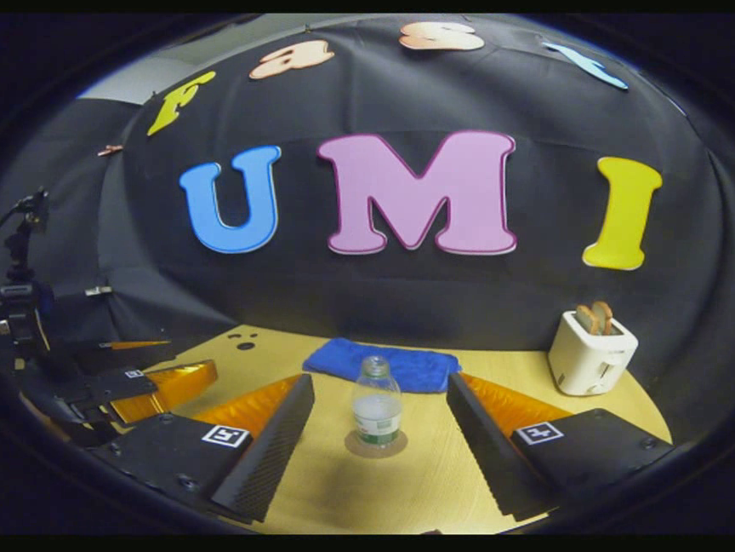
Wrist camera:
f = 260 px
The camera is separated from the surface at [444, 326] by 61.4 cm.
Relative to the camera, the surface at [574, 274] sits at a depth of 46.7 cm.
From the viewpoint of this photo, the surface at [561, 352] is 45.3 cm away.
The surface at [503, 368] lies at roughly 54.4 cm from the camera.
